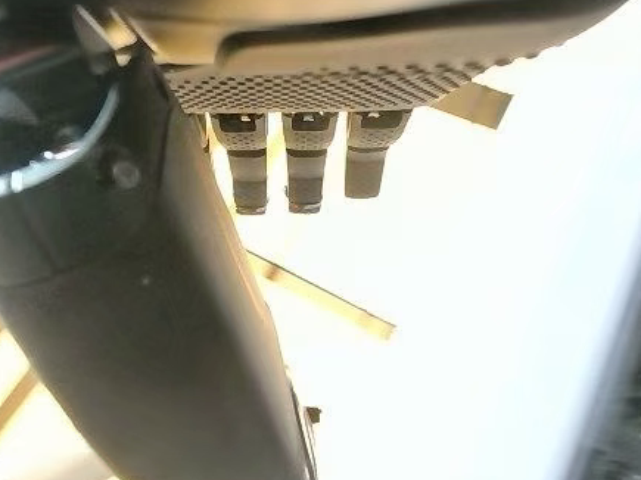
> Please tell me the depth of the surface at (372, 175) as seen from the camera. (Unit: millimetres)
roughly 160 mm
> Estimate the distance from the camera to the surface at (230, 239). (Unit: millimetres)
roughly 66 mm
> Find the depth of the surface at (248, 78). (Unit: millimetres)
roughly 69 mm
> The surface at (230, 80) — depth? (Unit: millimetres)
roughly 70 mm
